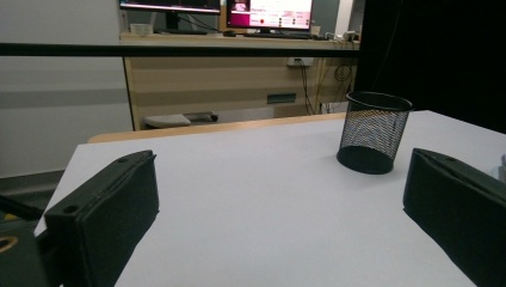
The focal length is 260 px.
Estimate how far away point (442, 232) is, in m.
0.07
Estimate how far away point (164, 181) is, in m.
0.33
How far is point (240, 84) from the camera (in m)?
1.55
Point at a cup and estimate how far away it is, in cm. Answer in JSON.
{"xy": [372, 133], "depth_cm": 34.3}
